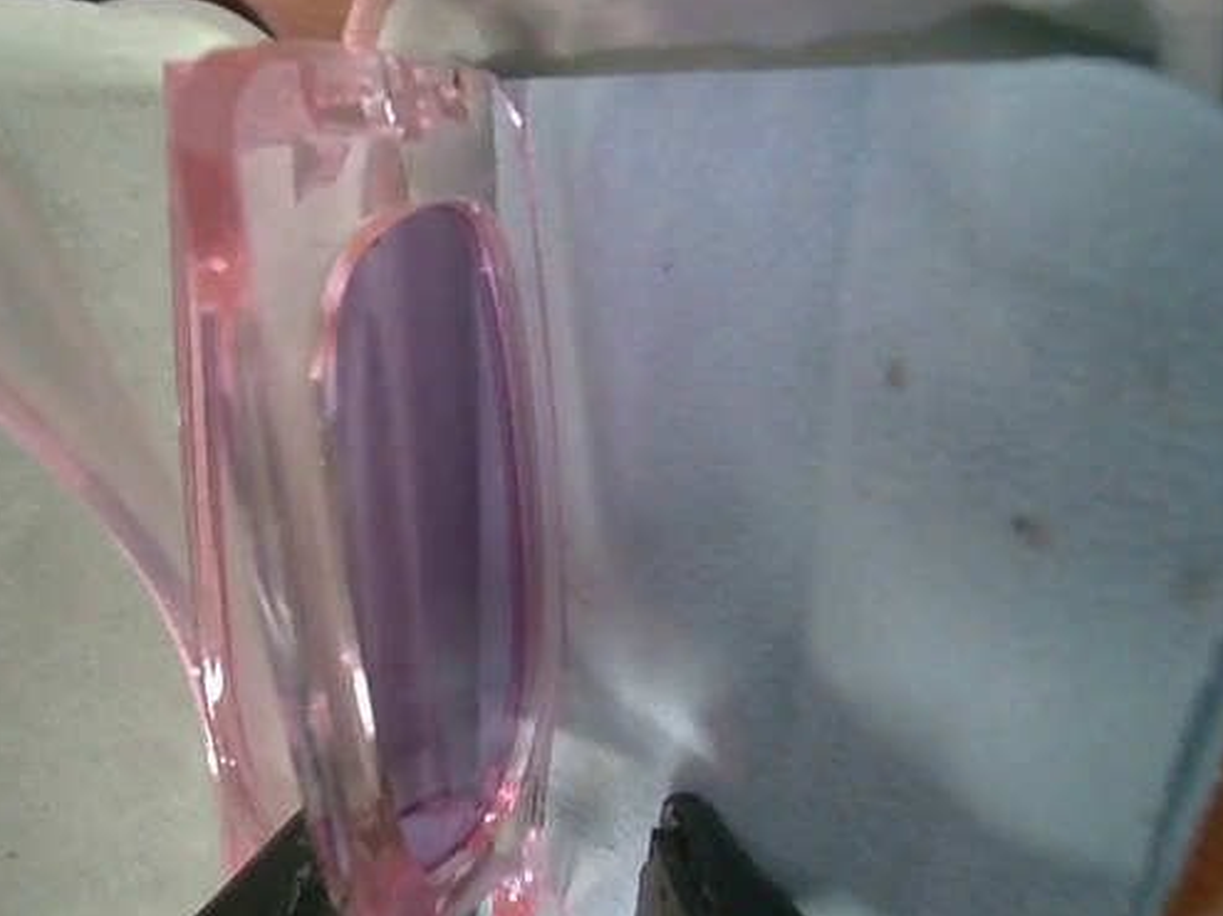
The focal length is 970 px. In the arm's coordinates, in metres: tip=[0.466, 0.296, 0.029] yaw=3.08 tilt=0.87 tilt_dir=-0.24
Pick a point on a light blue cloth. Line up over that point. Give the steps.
Light blue cloth: pixel (922, 345)
Where the gripper would land: (607, 775)
Gap right in the picture: about 0.028 m
Gap up in the picture: about 0.051 m
Picture right, in the arm's axes = (cos(yaw), sin(yaw)) = (cos(3.08), sin(3.08)) = (-0.998, 0.062)
Picture up, in the arm's axes = (-sin(yaw), cos(yaw)) = (-0.062, -0.998)
Move = gap right * picture right + gap up * picture up = 0.028 * (-0.998, 0.062) + 0.051 * (-0.062, -0.998) = (-0.031, -0.049) m
New position = tip + move = (0.466, 0.296) + (-0.031, -0.049) = (0.435, 0.247) m
Distance to move = sqrt((-0.031)^2 + (-0.049)^2) = 0.058 m
Lined up before moving (within 0.02 m)? 0.058 >= 0.02, so no
